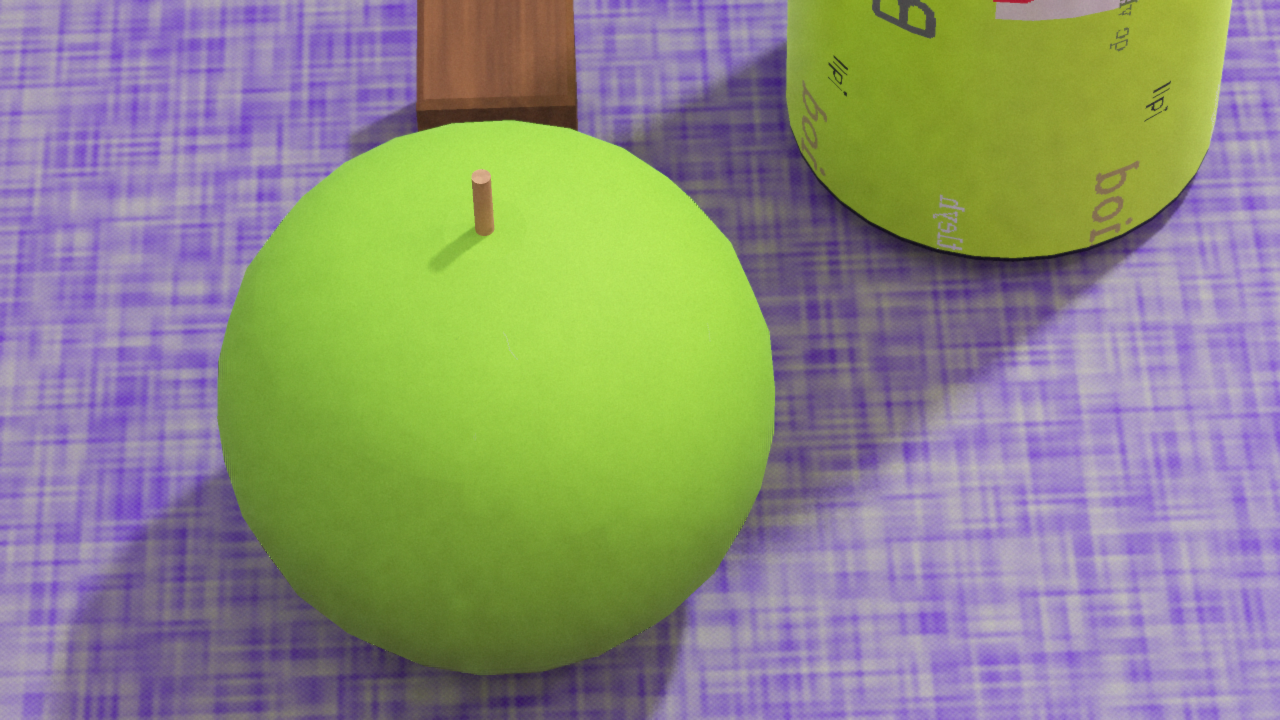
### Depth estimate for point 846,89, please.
597 mm.

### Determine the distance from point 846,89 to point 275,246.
99 mm.

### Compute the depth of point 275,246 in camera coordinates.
543 mm.

